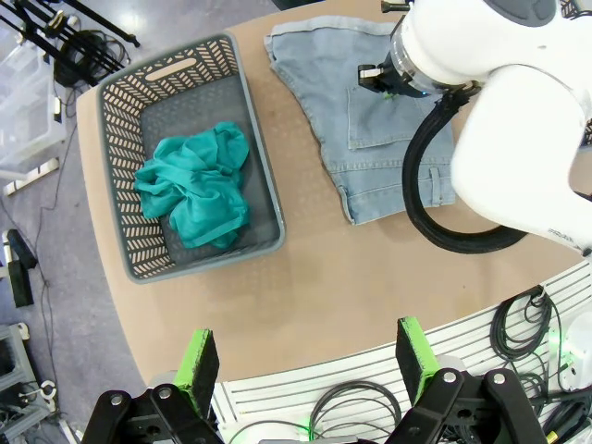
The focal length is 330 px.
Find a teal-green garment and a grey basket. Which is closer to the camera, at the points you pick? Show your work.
Teal-green garment: at (191, 179), depth ≈ 39.9 cm
Grey basket: at (191, 88), depth ≈ 52.0 cm
Comparison: 39.9 < 52.0
Closer: teal-green garment
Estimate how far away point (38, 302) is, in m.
1.464
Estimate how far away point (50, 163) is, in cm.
144.0
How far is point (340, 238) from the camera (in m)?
0.513
